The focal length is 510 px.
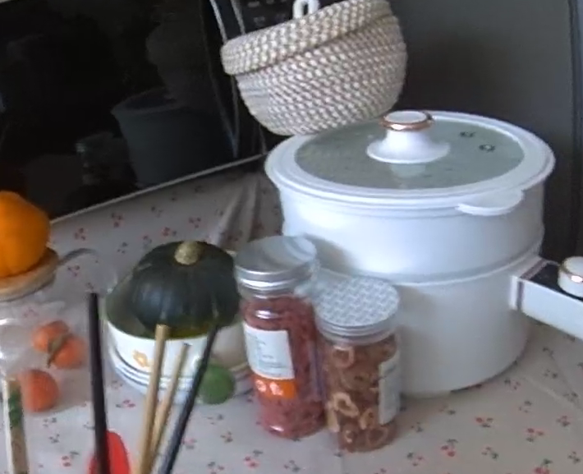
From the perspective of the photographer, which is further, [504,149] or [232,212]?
[232,212]

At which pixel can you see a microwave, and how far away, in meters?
(84,84), 0.598 meters

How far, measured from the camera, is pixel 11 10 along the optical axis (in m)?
0.528

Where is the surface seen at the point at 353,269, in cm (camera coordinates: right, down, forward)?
(4.6, 2.3, 44.6)

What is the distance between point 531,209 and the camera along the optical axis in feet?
1.448

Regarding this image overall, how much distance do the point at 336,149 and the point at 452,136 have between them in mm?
106

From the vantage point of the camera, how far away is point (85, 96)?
1.981ft

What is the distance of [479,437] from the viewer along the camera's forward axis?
0.444m

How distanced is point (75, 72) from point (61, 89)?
0.078ft

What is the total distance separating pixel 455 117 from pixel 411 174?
151 millimetres

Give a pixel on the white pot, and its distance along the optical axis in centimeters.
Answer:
[414,240], 41.8 centimeters

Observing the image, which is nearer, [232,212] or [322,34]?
[322,34]

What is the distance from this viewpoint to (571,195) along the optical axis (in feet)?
2.148

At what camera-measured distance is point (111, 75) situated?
611 mm

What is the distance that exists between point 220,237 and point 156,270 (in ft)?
0.787

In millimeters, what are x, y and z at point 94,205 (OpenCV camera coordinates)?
(-214, -37, 644)

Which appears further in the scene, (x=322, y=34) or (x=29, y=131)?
(x=29, y=131)

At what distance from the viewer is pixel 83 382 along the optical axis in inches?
21.60

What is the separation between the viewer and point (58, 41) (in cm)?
56.7
